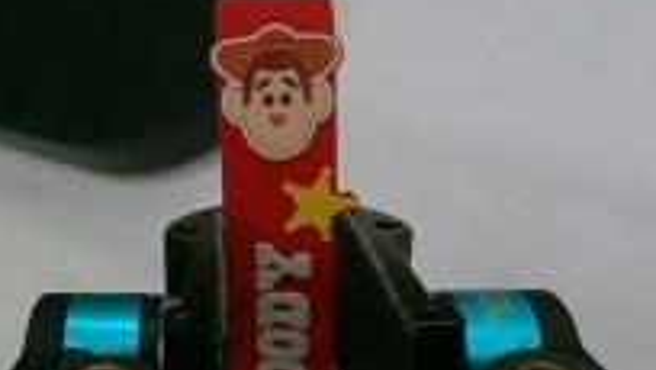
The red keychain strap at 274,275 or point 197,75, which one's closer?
the red keychain strap at 274,275
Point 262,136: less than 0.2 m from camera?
yep
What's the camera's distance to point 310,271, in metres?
0.097 m
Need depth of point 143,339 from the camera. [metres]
0.078 m
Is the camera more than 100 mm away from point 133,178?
yep
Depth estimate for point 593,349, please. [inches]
8.8 in
